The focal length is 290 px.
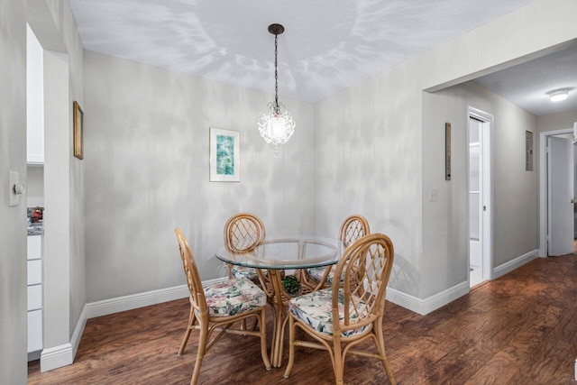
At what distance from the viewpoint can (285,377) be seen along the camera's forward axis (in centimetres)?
179

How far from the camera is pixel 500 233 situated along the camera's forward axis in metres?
3.80

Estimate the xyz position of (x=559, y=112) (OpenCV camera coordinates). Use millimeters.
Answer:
(4255, -1260, 4488)

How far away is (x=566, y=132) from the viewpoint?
4418 millimetres

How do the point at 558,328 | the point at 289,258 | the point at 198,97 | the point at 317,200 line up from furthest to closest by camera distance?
the point at 317,200 → the point at 198,97 → the point at 558,328 → the point at 289,258

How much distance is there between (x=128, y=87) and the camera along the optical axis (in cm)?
279

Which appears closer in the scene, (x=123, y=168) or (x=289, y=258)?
(x=289, y=258)

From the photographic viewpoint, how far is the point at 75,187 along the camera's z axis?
2.13m

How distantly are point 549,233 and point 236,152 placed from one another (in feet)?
17.1

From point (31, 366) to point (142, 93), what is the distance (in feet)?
7.80

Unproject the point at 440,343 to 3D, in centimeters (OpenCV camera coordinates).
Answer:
(117, 116, 221)

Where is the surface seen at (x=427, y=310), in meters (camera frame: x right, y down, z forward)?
(1.34, 1.13, 2.74)

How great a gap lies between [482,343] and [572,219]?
4506 mm

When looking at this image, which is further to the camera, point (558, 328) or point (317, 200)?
point (317, 200)

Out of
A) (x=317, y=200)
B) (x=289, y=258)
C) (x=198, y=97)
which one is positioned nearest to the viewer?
(x=289, y=258)

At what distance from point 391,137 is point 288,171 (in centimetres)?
143

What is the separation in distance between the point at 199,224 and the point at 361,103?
7.61 feet

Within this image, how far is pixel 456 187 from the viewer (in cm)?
309

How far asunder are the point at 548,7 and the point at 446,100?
113cm

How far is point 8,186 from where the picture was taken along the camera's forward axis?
3.27ft

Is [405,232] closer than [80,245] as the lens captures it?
No

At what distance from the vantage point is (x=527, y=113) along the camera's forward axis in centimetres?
446

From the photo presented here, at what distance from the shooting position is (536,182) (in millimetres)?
4656
